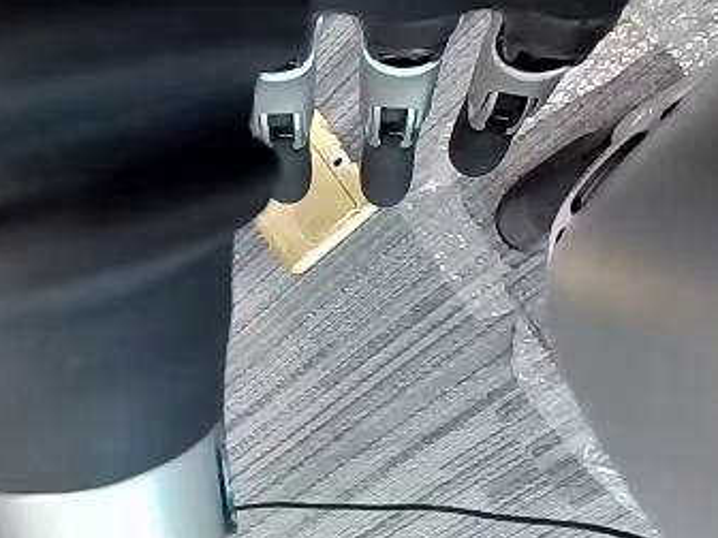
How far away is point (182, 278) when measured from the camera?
0.060 m

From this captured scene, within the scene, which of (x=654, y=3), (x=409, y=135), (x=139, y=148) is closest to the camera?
(x=139, y=148)

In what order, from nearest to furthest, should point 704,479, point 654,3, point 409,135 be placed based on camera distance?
point 704,479 → point 409,135 → point 654,3

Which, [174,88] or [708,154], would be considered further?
[708,154]

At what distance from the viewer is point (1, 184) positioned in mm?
47

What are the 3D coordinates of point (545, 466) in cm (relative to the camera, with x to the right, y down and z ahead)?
(17.1, 18.3, 60.0)

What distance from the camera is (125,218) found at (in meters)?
0.051

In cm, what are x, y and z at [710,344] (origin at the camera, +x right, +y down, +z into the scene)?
(6.1, 1.4, 12.0)

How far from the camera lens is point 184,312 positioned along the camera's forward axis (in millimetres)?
62

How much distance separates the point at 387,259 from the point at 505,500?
256 mm

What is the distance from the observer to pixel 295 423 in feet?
2.107

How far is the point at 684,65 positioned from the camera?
572 mm

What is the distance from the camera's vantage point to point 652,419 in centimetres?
13.4

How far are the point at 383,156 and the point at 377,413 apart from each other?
1.576 ft

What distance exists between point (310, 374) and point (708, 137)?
528 millimetres

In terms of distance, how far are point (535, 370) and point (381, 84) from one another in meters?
0.491

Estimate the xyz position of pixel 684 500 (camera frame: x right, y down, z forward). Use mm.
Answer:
(62, 45, 126)

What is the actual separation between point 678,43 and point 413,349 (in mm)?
321

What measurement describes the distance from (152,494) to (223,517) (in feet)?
0.050

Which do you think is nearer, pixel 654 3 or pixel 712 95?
pixel 712 95

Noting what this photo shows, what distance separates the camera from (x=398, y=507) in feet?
2.072

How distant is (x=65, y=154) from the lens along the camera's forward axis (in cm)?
4.8

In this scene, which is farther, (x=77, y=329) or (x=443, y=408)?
(x=443, y=408)
